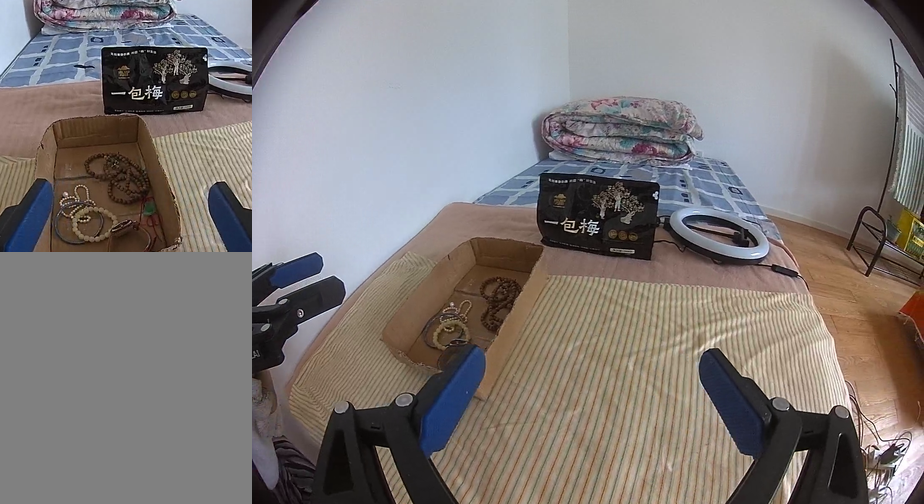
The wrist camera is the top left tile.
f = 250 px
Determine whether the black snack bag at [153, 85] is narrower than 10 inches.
Yes
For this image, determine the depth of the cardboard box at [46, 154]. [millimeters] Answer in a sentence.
From the viewpoint of this photo, the cardboard box at [46, 154] is 392 millimeters away.
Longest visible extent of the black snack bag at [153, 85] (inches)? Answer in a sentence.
At full length, the black snack bag at [153, 85] measures close to 9.3 inches.
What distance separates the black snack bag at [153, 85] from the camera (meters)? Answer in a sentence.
Seen from the camera, the black snack bag at [153, 85] lies at a depth of 0.531 meters.
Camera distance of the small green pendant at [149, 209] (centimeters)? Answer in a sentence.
From where the picture was taken, the small green pendant at [149, 209] is about 33.8 centimeters away.
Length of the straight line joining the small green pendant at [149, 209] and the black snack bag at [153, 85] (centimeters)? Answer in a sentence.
A string stretched from the small green pendant at [149, 209] to the black snack bag at [153, 85] would measure 28.2 centimeters.
